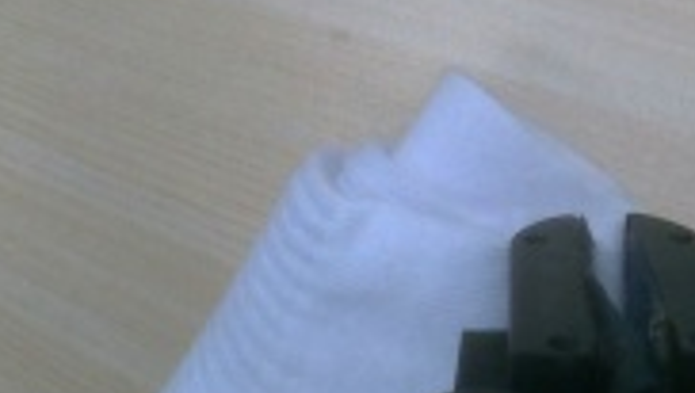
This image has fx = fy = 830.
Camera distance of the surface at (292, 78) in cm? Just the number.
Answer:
17.5
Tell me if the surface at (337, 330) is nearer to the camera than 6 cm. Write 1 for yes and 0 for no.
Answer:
0
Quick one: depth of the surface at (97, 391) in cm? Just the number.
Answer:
17.9
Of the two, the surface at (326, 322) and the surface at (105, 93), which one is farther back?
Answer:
surface at (105, 93)
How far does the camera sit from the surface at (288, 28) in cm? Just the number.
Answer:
17.9
